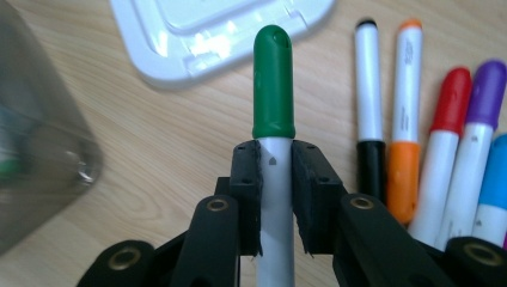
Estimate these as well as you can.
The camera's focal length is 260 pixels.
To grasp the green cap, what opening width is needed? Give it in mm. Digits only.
16
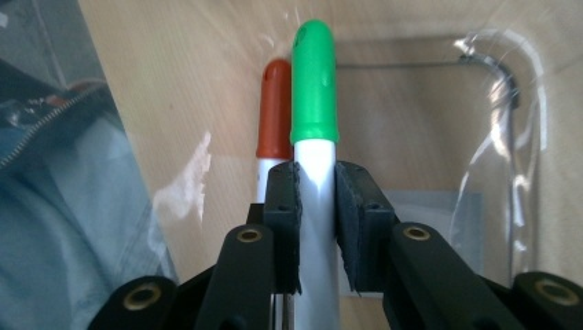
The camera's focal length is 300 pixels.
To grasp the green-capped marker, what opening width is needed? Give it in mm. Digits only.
16
